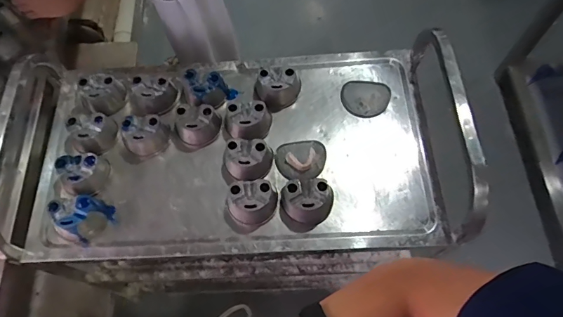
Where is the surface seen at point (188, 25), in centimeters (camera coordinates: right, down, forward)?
(-26.7, -38.0, 113.8)

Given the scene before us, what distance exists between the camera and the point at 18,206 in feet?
2.94

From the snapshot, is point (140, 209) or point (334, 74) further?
point (334, 74)

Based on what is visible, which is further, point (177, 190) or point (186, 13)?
point (186, 13)

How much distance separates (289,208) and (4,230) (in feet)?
2.07

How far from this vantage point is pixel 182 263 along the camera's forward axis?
112.8 cm

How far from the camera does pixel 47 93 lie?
108.4cm

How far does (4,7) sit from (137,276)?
2.779 feet

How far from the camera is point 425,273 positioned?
0.41 metres

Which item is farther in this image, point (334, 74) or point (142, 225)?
point (334, 74)

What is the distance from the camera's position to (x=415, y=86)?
1.05m

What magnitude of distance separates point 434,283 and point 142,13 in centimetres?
221.1

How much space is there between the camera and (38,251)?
0.84m

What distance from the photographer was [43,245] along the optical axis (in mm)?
850

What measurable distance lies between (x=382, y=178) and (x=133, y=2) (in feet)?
6.02

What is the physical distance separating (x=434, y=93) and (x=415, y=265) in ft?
2.00

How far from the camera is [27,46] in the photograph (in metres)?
1.10

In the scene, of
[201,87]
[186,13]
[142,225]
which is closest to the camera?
[142,225]

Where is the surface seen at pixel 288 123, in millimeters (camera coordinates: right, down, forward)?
(16, -87, 997)

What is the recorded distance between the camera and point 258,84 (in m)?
1.00

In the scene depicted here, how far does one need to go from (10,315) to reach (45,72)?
0.85 meters

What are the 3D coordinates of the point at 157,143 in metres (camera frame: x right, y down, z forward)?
(-0.301, -0.036, 0.960)

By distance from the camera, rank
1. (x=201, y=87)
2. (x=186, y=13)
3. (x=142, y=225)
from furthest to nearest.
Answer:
(x=186, y=13) > (x=201, y=87) > (x=142, y=225)
